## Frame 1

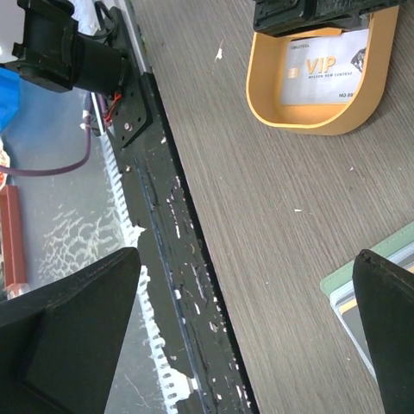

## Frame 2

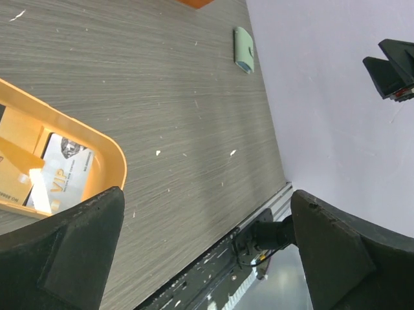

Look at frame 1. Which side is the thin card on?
right
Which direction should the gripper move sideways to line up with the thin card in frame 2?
left
